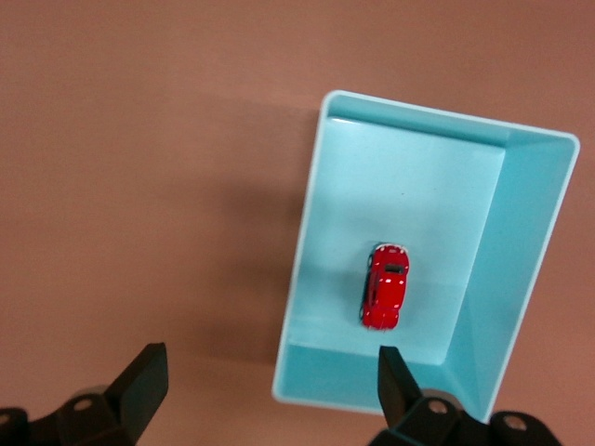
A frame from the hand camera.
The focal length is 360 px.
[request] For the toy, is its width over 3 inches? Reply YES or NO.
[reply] NO
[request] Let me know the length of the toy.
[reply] 4.3 inches
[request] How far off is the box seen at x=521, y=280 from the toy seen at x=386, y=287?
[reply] 5.5 inches
